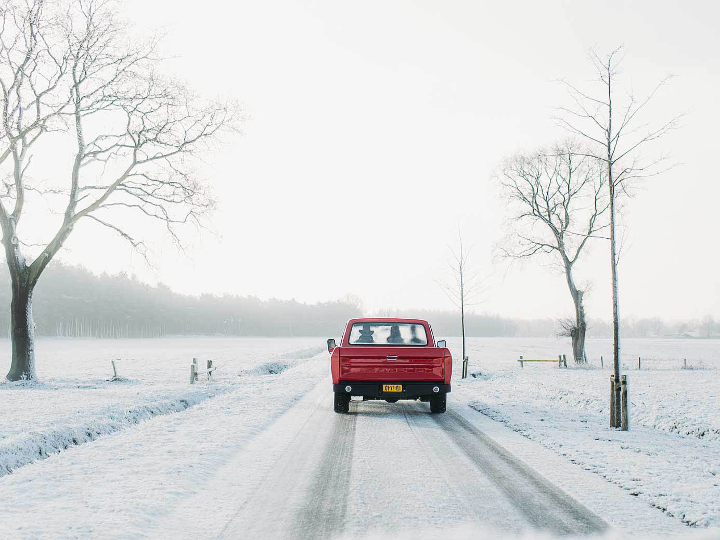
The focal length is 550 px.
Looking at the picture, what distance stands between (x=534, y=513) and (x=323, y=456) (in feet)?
10.2

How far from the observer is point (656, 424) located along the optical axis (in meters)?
10.8

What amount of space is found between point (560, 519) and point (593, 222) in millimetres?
28256

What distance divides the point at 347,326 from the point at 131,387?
9108mm

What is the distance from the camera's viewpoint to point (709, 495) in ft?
18.1

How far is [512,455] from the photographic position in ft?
23.8

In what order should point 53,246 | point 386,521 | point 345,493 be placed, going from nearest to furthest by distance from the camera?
point 386,521, point 345,493, point 53,246

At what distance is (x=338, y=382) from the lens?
10.8 meters

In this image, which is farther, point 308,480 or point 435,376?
point 435,376

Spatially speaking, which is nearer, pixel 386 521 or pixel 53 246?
pixel 386 521

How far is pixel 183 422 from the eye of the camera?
10.3m

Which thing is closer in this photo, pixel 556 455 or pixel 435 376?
pixel 556 455

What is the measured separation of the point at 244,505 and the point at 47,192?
18.3 metres

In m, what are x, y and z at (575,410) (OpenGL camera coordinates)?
(5.05, -3.29, -12.72)

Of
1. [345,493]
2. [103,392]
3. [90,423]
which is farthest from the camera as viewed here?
[103,392]

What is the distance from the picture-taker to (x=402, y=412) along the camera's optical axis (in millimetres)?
11619

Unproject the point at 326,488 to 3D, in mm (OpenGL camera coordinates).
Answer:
(-346, -2264, -5659)

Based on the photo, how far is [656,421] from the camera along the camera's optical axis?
11.1 metres

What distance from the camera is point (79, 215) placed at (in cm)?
1987

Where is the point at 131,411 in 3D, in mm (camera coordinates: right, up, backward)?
(-4878, -3030, -11698)

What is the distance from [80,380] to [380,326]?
45.1 feet

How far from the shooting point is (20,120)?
19029mm

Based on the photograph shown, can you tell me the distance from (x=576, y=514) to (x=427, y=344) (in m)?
7.60
